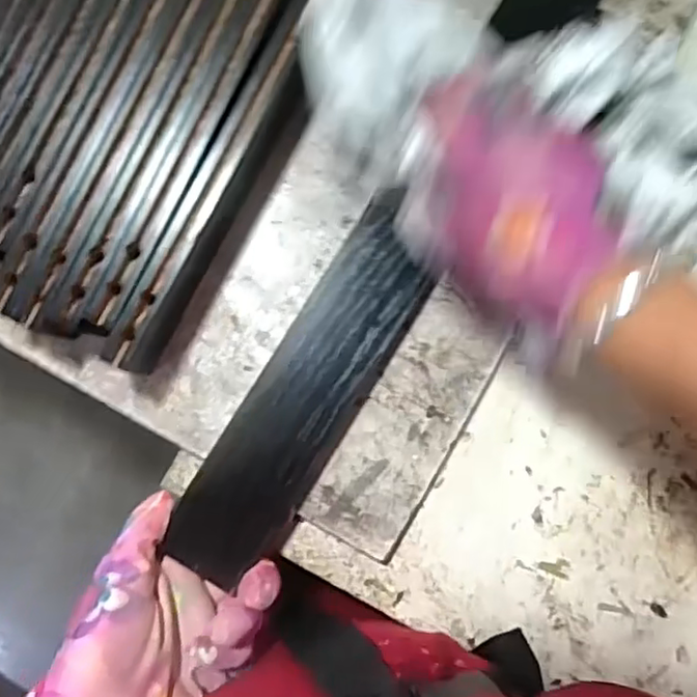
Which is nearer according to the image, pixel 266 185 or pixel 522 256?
pixel 522 256

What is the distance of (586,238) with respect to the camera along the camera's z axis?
29.0cm

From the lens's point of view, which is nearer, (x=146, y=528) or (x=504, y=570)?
(x=146, y=528)

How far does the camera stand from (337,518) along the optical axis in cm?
36.6

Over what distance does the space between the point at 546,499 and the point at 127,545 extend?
0.233 m

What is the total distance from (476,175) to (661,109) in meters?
0.154

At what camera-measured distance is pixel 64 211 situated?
320 mm

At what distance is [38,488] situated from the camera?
1329mm

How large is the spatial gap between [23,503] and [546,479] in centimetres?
123.4

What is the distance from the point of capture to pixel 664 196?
1.082 feet

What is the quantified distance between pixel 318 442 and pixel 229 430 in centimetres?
4.9

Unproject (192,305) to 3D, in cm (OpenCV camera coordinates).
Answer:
(-8.6, -2.4, 36.6)

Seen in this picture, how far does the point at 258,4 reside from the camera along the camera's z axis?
337 millimetres

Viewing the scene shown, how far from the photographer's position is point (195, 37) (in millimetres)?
332

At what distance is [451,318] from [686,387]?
138 mm

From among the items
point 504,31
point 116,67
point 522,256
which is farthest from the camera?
point 504,31

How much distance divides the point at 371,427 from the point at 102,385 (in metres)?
0.150

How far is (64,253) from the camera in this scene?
319 millimetres

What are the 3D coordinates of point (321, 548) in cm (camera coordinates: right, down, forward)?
(-1.6, 11.4, 37.7)

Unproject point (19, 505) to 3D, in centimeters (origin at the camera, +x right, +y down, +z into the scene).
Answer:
(-65.8, 31.4, 132.3)

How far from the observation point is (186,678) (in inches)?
12.97

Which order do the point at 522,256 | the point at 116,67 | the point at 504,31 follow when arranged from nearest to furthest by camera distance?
the point at 522,256 → the point at 116,67 → the point at 504,31

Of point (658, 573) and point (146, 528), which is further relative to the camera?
point (658, 573)
